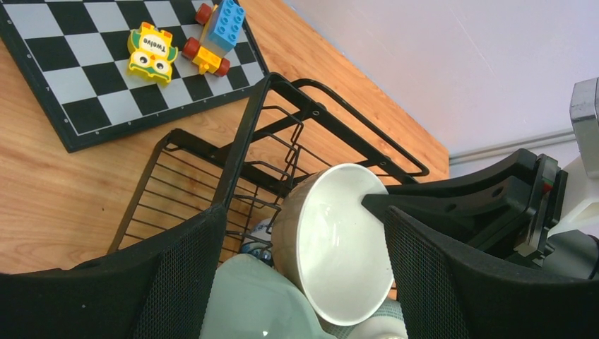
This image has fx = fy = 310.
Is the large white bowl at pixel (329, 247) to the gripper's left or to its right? right
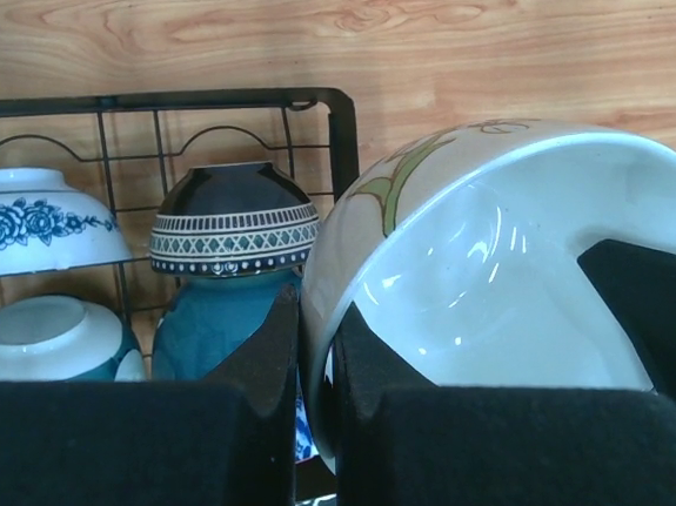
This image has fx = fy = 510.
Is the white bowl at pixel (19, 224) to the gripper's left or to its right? left
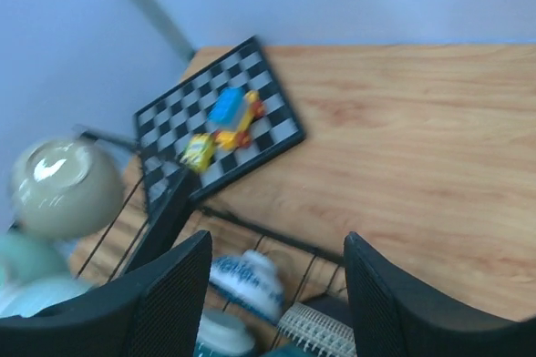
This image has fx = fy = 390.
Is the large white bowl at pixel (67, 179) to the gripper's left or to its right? left
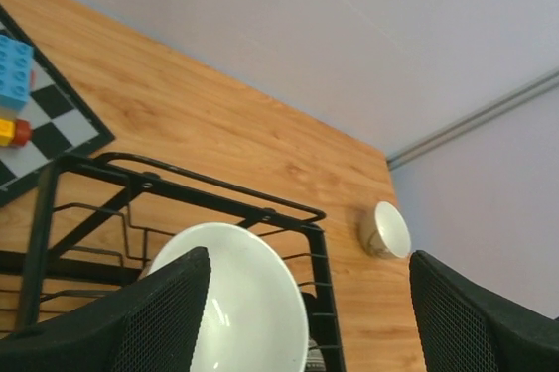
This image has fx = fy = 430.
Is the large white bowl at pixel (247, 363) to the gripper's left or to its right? left
